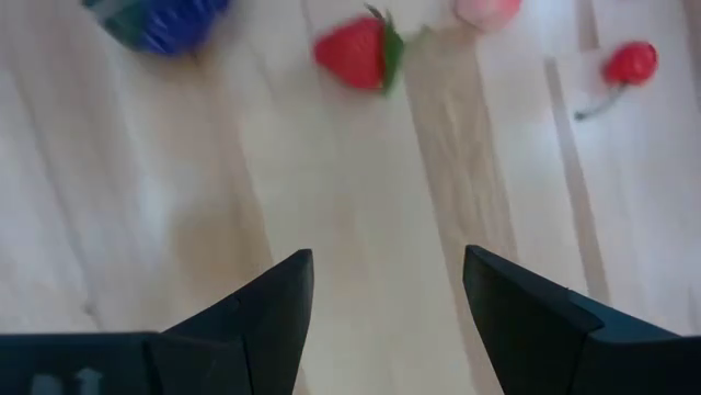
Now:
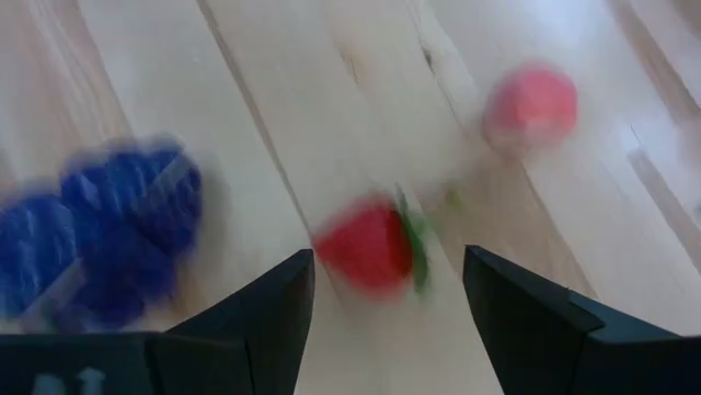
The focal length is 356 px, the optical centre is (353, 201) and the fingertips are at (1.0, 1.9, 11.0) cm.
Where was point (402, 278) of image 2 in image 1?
[375, 83]
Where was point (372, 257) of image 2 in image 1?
[356, 68]
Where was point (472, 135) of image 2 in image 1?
[445, 6]
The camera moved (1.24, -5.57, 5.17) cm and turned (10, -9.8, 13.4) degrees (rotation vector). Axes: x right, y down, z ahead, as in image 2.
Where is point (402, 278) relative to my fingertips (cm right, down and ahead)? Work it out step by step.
In image 1: (375, 83)
Lens distortion: small
With the camera's turn undone = (375, 83) rotated by (-10, 9.8, -13.4) degrees = (414, 138)
Parallax in y = 138 - 278 = -140 px
Pixels from centre = 138 - 201 = -63 px
Depth = (focal length * move down - pixels from centre * move ahead) / parallax = (356 * (-5.57) - (-63) * 5.17) / (-140) = (-1982.92 - (-325.71)) / (-140) = -1657.21 / (-140) = 11.8 cm
Right of the camera = (x - centre x) * depth / focal length = (402 - 353) * 11.8 / 356 = 1.6 cm
Down from the camera = (y - centre y) * depth / focal length = (278 - 201) * 11.8 / 356 = 2.6 cm
From the fingertips = (right, down, depth) - fingertips = (1.6, 2.6, 11.8) - (1.0, 1.9, 11.0) = (0.6, 0.7, 0.8) cm
Would closing now pinch that exact spot? maybe
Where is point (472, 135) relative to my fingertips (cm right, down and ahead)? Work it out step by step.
In image 1: (445, 6)
Lens distortion: small
With the camera's turn undone = (445, 6) rotated by (-10, 9.8, -13.4) degrees = (462, 51)
Parallax in y = 51 - 135 = -84 px
Pixels from centre = 51 - 201 = -150 px
Depth = (focal length * move down - pixels from centre * move ahead) / parallax = (356 * (-5.57) - (-150) * 5.17) / (-84) = (-1982.92 - (-775.5)) / (-84) = -1207.42 / (-84) = 14.4 cm
Right of the camera = (x - centre x) * depth / focal length = (472 - 353) * 14.4 / 356 = 4.8 cm
Down from the camera = (y - centre y) * depth / focal length = (135 - 201) * 14.4 / 356 = -2.7 cm
From the fingertips = (right, down, depth) - fingertips = (4.8, -2.7, 14.4) - (1.0, 1.9, 11.0) = (3.8, -4.6, 3.4) cm
Would closing now pinch that exact spot? no
